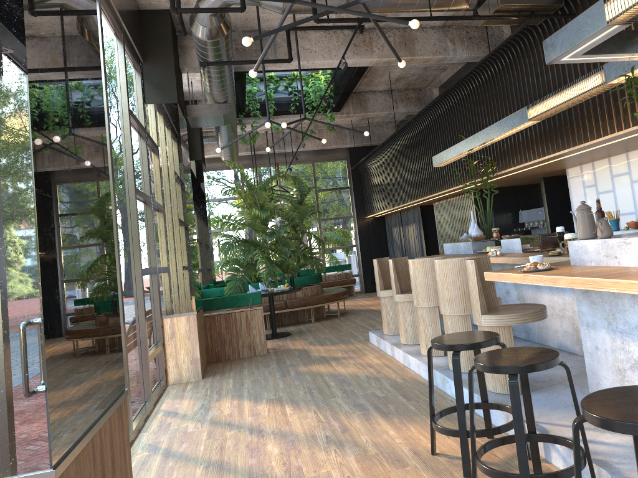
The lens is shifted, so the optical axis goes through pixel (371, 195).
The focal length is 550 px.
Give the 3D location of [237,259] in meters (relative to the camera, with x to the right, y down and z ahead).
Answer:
(-2.60, 1.25, 10.72)

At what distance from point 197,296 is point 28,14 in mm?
5405

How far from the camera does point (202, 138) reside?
11202mm

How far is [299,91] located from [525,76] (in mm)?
5404

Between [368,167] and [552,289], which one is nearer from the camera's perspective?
[552,289]

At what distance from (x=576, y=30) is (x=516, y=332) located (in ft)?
12.3

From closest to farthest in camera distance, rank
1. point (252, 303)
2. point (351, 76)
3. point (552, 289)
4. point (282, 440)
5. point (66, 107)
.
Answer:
point (66, 107) → point (282, 440) → point (552, 289) → point (252, 303) → point (351, 76)

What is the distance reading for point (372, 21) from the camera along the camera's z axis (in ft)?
12.1

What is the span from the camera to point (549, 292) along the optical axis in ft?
17.2

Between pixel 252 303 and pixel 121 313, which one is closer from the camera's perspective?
pixel 121 313

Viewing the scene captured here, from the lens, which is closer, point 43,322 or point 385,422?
point 43,322

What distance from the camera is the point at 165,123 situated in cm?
659

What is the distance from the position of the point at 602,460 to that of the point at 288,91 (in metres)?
9.07

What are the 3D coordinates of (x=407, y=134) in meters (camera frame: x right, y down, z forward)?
(0.70, -1.18, 10.84)

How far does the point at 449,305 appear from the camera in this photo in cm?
475

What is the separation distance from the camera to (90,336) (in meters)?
2.14

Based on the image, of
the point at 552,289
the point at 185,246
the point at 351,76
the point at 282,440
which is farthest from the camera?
the point at 351,76

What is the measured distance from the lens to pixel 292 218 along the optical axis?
11.5m

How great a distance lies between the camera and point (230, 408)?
16.4 ft

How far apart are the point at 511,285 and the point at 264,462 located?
3.33 metres

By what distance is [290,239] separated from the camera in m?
11.1

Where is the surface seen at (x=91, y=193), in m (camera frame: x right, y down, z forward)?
(-1.19, 0.00, 2.34)

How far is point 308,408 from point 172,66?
4.33m
